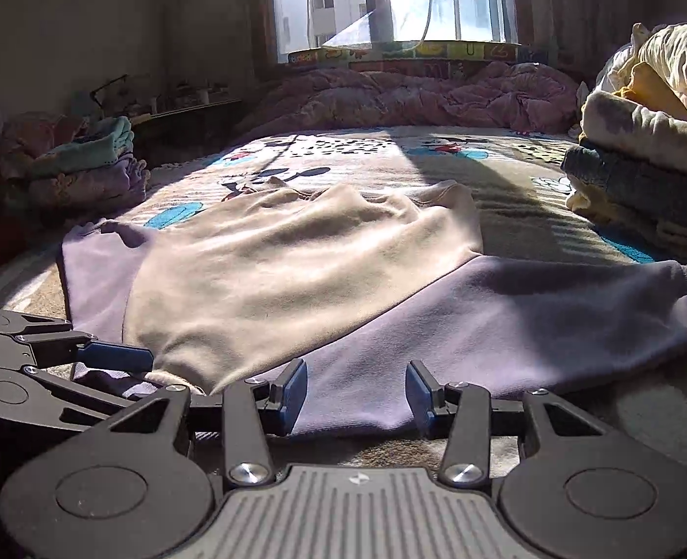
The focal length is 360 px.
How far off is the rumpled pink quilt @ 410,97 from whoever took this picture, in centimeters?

Maybe 140.8 cm.

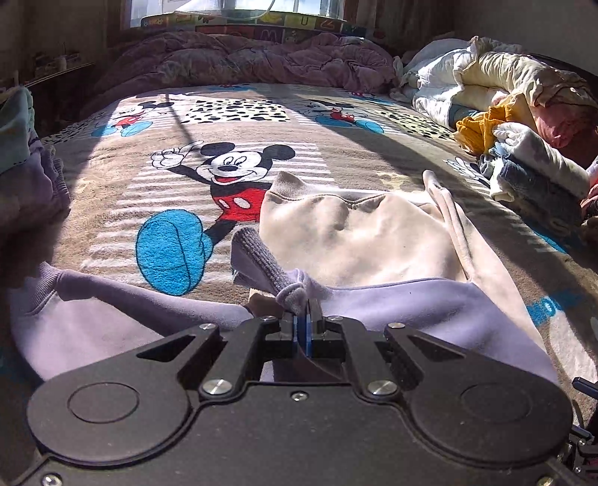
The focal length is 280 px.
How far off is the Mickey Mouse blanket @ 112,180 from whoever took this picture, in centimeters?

Maybe 35.2 cm.

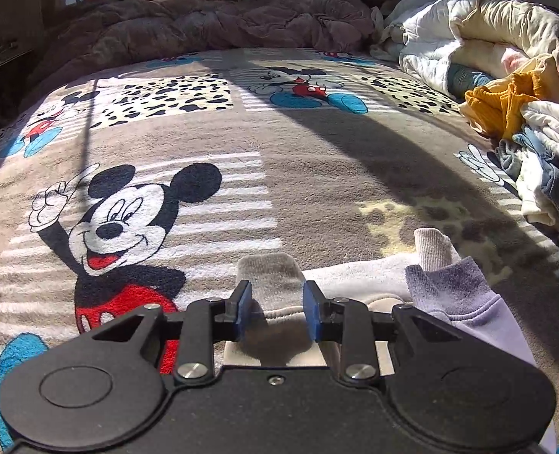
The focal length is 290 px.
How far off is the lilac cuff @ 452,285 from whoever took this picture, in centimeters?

Maybe 18.0 cm.

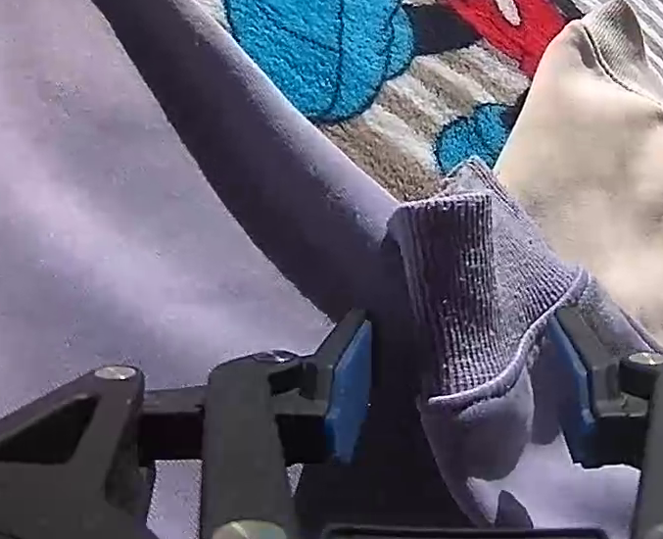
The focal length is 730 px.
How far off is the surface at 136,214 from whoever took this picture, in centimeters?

Maybe 16.8 cm.

